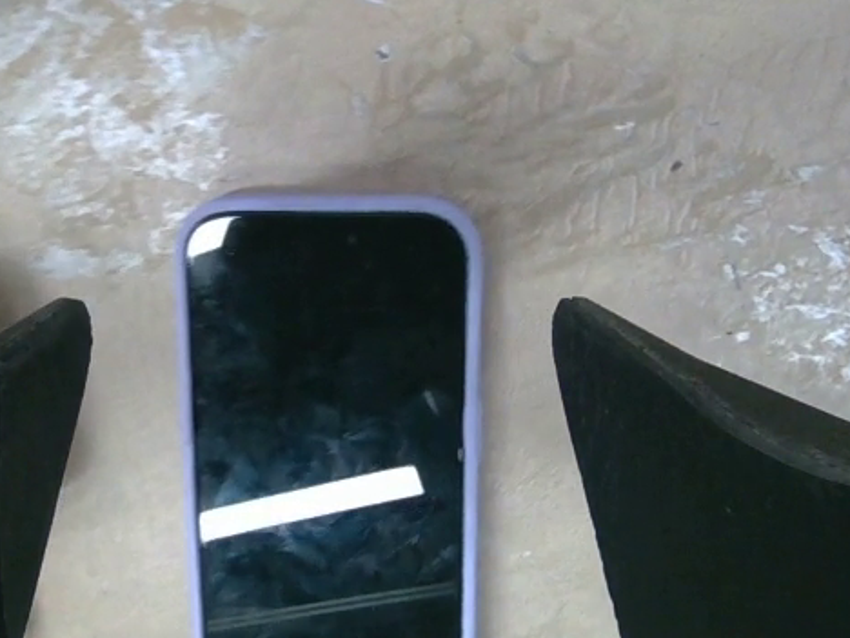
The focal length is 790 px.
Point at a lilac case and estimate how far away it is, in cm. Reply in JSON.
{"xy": [247, 202], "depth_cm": 19.3}
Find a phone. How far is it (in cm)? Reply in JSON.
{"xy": [327, 280], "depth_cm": 19.3}
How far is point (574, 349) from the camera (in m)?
0.139
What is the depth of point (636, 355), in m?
0.111
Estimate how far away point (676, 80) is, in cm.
18.1
